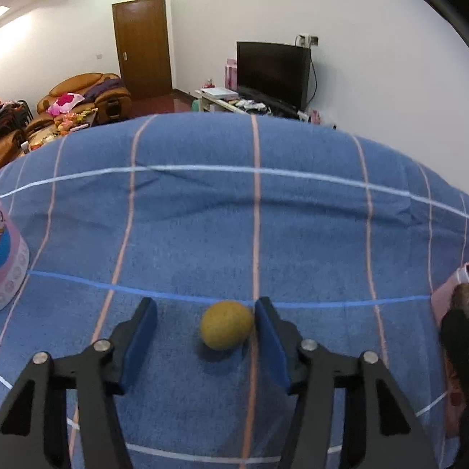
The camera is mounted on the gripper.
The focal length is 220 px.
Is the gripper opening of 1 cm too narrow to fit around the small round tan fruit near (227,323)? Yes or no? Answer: yes
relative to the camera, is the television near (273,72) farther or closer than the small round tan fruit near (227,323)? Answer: farther
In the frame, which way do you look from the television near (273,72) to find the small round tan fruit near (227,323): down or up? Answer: down
